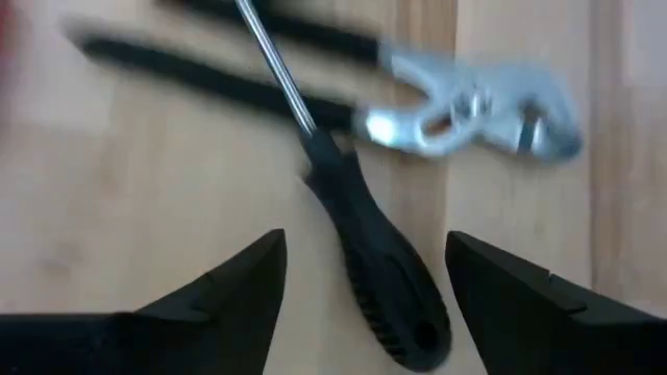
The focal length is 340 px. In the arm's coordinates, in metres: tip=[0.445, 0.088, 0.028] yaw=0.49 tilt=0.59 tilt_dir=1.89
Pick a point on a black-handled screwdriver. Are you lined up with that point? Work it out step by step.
Black-handled screwdriver: at (364, 245)
Going straight down, the gripper lands at: (367, 246)
Offset right in the picture ≈ -0.001 m
Offset up in the picture ≈ 0.000 m
Picture right, in the arm's axes = (cos(yaw), sin(yaw)) = (cos(0.49), sin(0.49)) = (0.882, 0.471)
Picture up, in the arm's axes = (-sin(yaw), cos(yaw)) = (-0.471, 0.882)
Move = offset right · picture right + offset up · picture up = -0.001 · (0.882, 0.471) + 0.000 · (-0.471, 0.882) = (-0.001, 0.000) m
New position = tip + move = (0.445, 0.088) + (-0.001, 0.000) = (0.444, 0.088) m
Distance to move = √((-0.001)² + 0.000²) = 0.001 m
Lined up (within 0.02 m)? 0.001 < 0.02, so yes
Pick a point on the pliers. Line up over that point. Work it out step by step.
Pliers: at (470, 109)
Going straight down, the gripper lands at: (367, 246)
Offset right in the picture ≈ 0.046 m
Offset up in the picture ≈ 0.057 m
Picture right, in the arm's axes = (cos(yaw), sin(yaw)) = (cos(0.49), sin(0.49)) = (0.882, 0.471)
Picture up, in the arm's axes = (-sin(yaw), cos(yaw)) = (-0.471, 0.882)
Move = offset right · picture right + offset up · picture up = 0.046 · (0.882, 0.471) + 0.057 · (-0.471, 0.882) = (0.014, 0.072) m
New position = tip + move = (0.445, 0.088) + (0.014, 0.072) = (0.459, 0.160) m
Distance to move = √(0.014² + 0.072²) = 0.073 m
Lined up before the move (within 0.02 m)? 0.073 ≥ 0.02, so no
